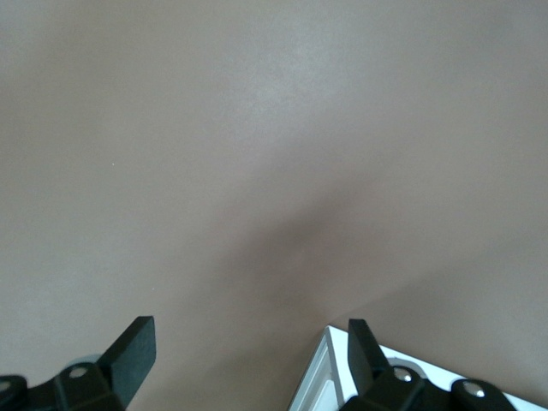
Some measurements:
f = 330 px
[request] What depth would a depth sensor at the camera report for pixel [345, 181] in millimeters?
[reply] 392
[request] From the camera's point of view, is pixel [497, 236] more than 200 millimeters away? Yes or no?
[reply] yes
[request] How much farther than pixel [163, 187] is pixel [35, 379] from the camera in millimeters?
[reply] 70
